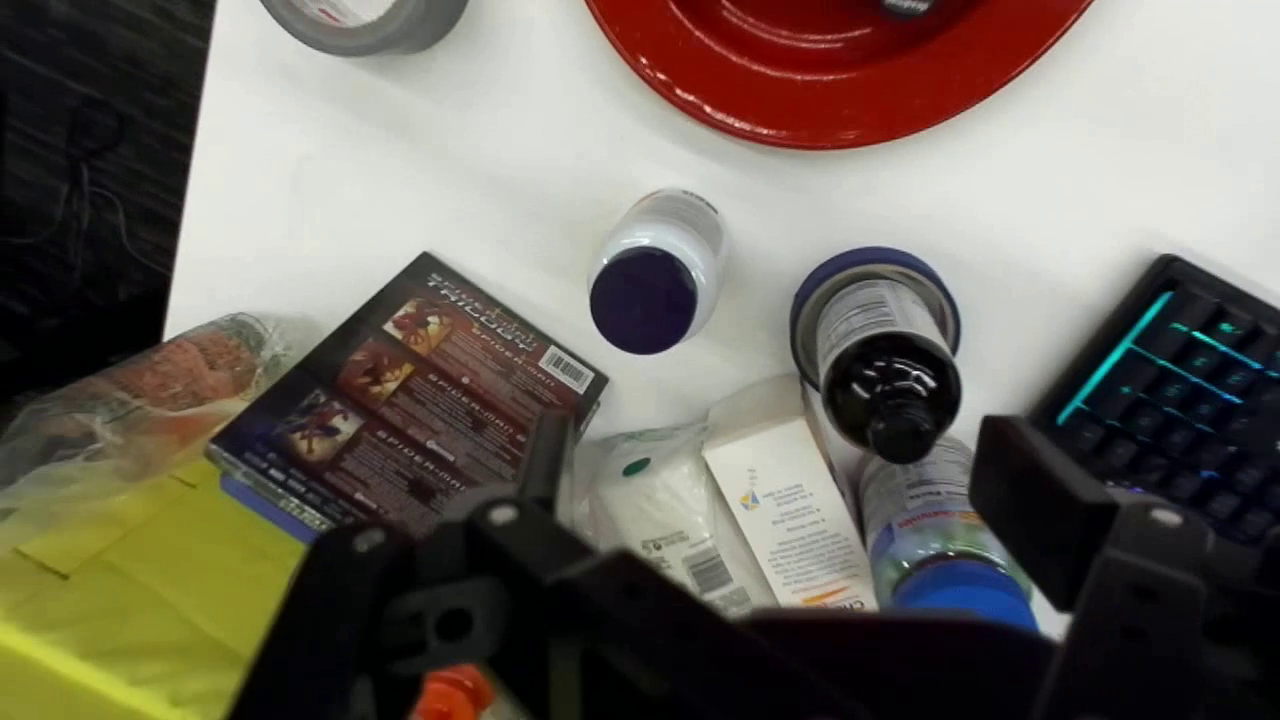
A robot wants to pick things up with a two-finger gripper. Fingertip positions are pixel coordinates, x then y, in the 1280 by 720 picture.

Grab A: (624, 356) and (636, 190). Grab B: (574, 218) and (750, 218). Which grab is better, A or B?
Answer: A

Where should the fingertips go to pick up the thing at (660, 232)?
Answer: [[608, 204], [697, 353]]

